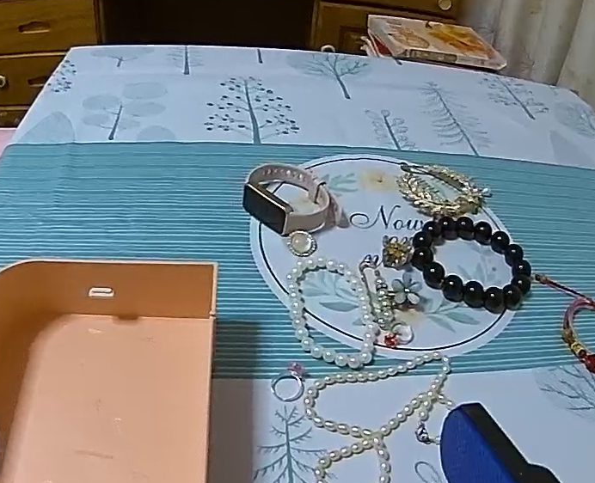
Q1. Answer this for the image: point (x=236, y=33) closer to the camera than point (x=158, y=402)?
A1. no

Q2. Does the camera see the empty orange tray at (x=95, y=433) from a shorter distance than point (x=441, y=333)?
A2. yes

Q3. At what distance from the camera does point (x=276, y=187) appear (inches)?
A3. 16.2 in

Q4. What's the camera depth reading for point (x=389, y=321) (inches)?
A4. 12.9 in

